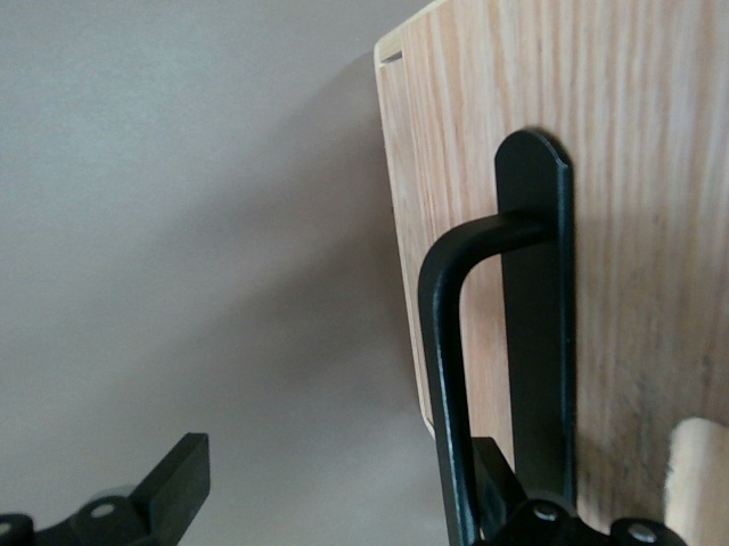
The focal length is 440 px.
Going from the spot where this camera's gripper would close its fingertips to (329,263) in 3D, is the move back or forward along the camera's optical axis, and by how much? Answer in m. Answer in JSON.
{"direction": "forward", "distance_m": 0.180}

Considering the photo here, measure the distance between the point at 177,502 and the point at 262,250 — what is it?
0.219 meters

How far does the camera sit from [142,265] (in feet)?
0.989

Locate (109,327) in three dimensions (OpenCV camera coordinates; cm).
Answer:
(-18.1, 3.4, 30.8)

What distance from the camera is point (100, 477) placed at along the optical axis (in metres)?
0.341

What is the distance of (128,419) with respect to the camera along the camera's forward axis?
33.3cm

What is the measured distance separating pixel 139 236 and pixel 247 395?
14.8 cm

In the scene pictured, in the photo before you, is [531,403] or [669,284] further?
[531,403]

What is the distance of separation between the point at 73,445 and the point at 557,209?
1.210 feet

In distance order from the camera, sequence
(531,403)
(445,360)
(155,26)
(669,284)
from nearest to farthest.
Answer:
(669,284) → (445,360) → (531,403) → (155,26)

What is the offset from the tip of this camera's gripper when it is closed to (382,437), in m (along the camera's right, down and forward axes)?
(0.026, 0.095, 0.246)

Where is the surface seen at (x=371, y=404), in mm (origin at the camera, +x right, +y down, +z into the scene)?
(4, 112, 395)

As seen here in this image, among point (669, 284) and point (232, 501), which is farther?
point (232, 501)

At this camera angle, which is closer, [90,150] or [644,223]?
[644,223]

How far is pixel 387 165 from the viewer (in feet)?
1.098

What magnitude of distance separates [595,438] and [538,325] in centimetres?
3.6

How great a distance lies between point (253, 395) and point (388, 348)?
0.119 m

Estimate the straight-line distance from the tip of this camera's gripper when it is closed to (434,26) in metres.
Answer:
0.161

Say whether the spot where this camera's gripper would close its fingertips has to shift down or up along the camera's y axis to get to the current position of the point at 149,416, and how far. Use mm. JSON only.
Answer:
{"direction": "down", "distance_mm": 54}

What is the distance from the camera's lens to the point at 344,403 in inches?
15.20

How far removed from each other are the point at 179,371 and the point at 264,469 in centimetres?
12.0

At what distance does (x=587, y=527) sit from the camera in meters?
0.102

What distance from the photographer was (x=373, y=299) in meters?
0.366

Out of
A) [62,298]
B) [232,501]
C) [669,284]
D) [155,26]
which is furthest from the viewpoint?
[232,501]

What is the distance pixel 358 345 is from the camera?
1.223 ft

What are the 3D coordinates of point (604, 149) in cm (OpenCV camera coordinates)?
(5.7, -3.1, 10.6)

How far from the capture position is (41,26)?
9.77 inches
